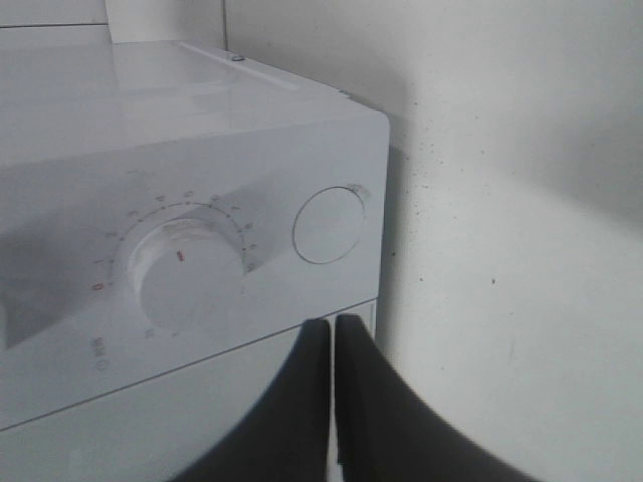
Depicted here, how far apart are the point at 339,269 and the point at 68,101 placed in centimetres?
12.9

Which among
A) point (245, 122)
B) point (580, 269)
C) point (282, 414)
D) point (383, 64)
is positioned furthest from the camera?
point (383, 64)

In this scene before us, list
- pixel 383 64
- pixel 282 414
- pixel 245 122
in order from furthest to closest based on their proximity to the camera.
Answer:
1. pixel 383 64
2. pixel 245 122
3. pixel 282 414

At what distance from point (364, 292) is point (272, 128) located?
88 mm

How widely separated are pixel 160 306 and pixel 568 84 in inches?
5.79

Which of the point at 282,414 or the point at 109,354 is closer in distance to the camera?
the point at 282,414

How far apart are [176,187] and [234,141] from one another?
1.01 inches

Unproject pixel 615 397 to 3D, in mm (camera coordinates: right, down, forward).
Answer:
(88, 52, 152)

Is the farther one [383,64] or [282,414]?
[383,64]

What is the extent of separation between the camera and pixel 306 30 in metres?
0.289

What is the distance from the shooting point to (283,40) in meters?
0.312

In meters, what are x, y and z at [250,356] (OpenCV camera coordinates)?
(-0.030, 0.057, 0.213)

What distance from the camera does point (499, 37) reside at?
0.173 metres

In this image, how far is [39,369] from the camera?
6.76 inches

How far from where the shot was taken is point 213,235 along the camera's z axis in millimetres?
172

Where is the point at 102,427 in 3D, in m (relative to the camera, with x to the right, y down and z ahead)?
(-0.083, 0.078, 0.193)

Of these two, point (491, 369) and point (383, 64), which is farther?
point (383, 64)

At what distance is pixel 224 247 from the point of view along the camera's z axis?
172 mm

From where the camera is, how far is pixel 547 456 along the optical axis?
17.9 cm

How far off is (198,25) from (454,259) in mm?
309

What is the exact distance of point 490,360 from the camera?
0.649ft

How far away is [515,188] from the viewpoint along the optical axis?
176 millimetres

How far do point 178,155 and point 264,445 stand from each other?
0.119 m
